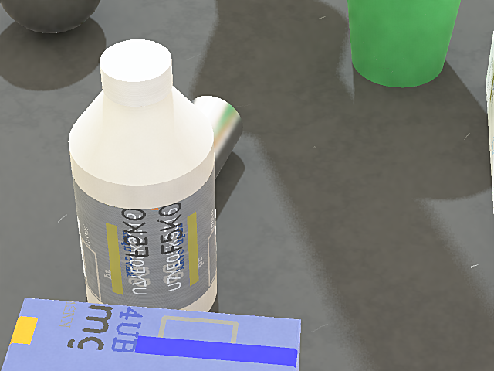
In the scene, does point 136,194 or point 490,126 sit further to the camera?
point 490,126

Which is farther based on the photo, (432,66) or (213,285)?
(432,66)

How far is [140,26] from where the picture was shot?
0.802 m

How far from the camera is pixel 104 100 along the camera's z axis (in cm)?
55.1

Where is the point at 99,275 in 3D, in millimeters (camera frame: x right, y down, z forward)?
(-67, 41, 594)

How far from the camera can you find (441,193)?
686 mm

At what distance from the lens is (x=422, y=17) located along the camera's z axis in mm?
716

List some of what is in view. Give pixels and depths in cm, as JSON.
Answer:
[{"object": "bottle", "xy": [145, 186], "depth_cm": 54.7}]

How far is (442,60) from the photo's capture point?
0.757 metres

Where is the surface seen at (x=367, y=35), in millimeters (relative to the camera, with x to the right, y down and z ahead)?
(68, -85, 737)

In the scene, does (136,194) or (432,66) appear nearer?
(136,194)

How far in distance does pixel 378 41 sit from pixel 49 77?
7.64 inches

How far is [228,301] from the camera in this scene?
0.627 metres

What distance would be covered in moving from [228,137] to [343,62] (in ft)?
0.398

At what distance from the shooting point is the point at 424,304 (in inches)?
24.62

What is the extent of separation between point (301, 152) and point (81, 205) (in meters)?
0.173

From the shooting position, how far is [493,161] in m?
0.689

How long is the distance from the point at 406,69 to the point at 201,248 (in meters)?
0.214
